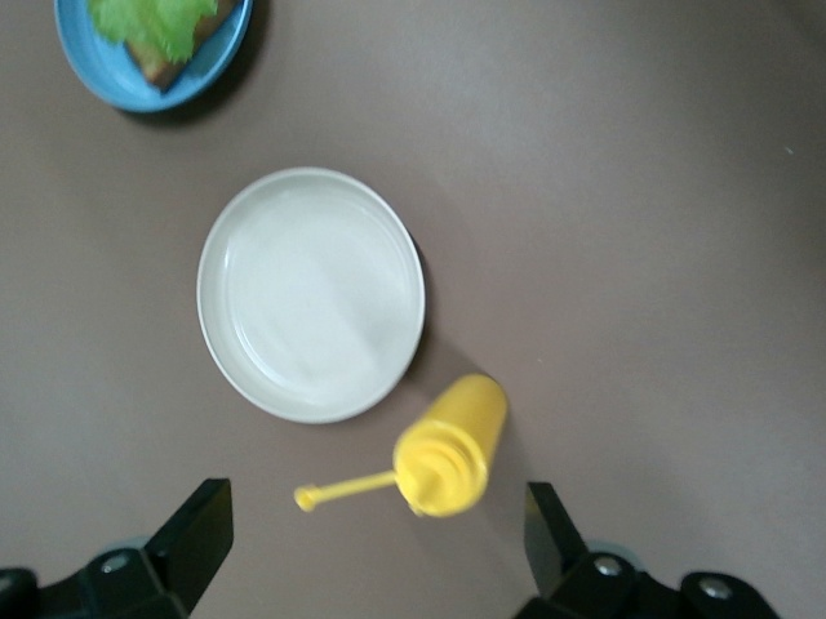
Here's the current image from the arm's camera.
<question>So, the yellow squeeze bottle or the plate seen at (311,283), which would you say is closer to the gripper's fingertips?</question>
<answer>the yellow squeeze bottle</answer>
<question>In the image, going from the plate seen at (311,283) to the lettuce, is the direction up or down?</question>
<answer>up</answer>
<question>For the gripper to distance itself from the lettuce, does it need to move left or right?</question>
<answer>right</answer>
